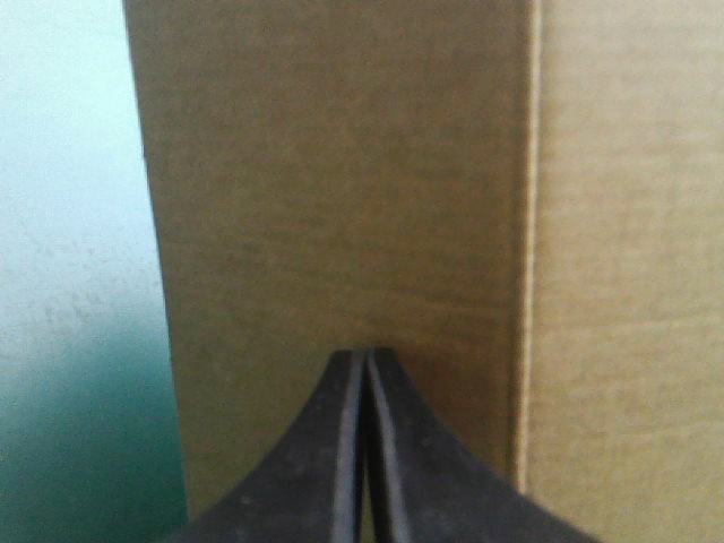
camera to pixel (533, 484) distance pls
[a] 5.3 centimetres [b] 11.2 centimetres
b

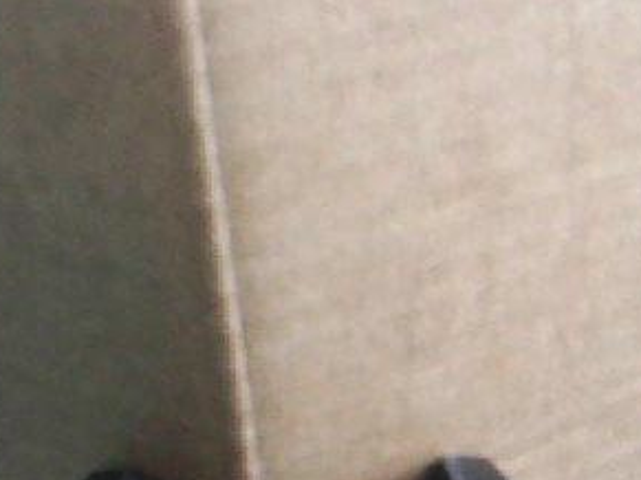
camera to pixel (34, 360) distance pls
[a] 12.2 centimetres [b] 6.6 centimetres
a

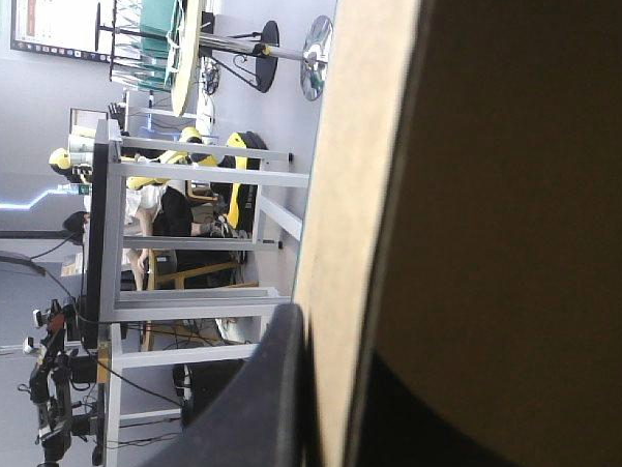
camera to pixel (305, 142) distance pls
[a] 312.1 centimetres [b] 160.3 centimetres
a

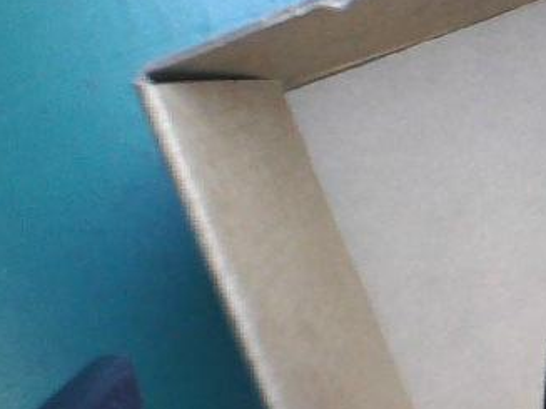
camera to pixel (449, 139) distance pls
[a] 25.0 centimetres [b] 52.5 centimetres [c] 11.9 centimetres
a

